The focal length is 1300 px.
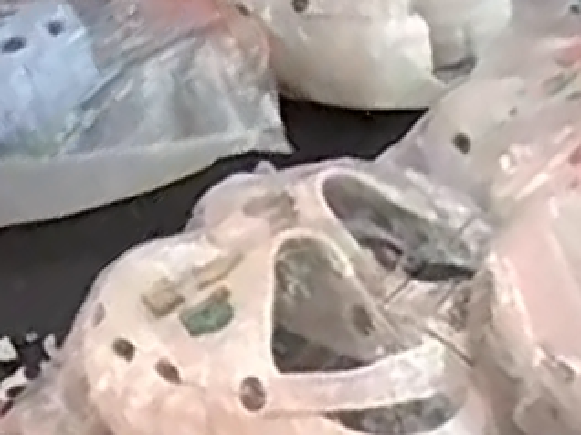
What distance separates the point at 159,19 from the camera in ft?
3.138

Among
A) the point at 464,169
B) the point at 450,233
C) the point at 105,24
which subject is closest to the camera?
the point at 450,233

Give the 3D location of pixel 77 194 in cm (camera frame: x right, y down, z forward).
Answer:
(-14.9, -1.6, 90.6)

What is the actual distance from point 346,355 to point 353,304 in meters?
0.035

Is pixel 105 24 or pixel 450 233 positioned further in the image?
pixel 105 24

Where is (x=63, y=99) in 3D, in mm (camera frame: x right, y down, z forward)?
(-159, -82, 898)

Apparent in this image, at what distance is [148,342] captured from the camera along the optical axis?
2.156ft

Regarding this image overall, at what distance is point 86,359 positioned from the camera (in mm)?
683

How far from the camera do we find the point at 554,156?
0.689 metres

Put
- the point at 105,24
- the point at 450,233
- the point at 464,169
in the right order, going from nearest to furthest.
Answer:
the point at 450,233 < the point at 464,169 < the point at 105,24

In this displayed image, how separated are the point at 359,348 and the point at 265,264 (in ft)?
0.208

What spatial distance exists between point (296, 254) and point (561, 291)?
13.1 centimetres

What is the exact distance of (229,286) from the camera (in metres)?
0.649

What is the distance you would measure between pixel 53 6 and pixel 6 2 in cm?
3.5

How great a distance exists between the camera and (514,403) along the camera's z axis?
1.874 ft

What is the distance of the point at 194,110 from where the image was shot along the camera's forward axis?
957 millimetres

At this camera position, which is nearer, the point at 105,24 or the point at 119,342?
the point at 119,342

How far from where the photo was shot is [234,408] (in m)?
0.601

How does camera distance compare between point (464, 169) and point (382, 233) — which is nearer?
point (382, 233)

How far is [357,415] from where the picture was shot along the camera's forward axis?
56.8 cm

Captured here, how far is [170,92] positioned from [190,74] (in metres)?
0.023

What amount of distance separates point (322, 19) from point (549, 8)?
23.3 centimetres

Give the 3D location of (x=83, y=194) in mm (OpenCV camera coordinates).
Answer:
(-145, -16, 906)
